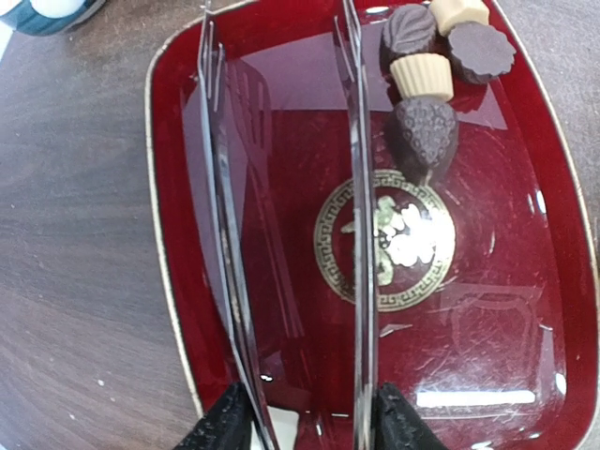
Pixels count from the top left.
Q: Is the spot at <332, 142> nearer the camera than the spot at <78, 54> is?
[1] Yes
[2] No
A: 1
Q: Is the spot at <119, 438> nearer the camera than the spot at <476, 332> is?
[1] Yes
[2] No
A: 2
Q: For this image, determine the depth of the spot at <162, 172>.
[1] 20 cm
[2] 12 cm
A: 2
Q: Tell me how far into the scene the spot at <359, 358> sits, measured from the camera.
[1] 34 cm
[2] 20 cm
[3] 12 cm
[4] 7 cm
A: 3
